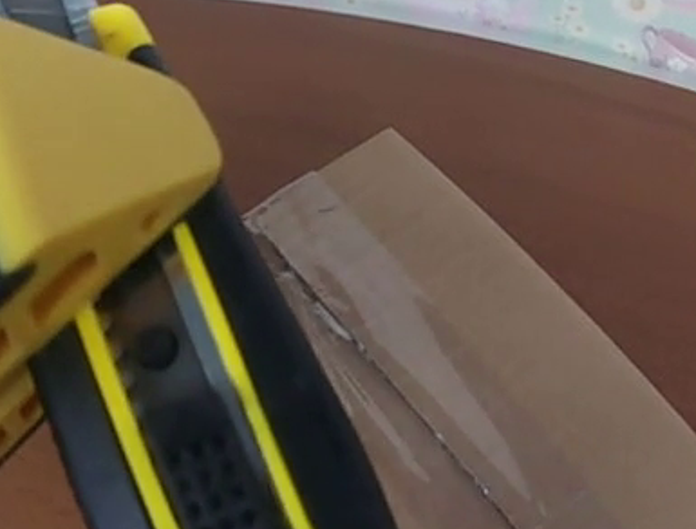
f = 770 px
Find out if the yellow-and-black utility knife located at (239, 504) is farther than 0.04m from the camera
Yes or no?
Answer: yes
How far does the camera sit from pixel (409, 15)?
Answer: 60cm
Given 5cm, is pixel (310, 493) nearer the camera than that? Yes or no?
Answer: no
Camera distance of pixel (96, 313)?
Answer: 9cm
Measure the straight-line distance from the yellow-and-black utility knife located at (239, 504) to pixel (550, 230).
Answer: 40cm
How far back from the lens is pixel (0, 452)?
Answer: 10cm
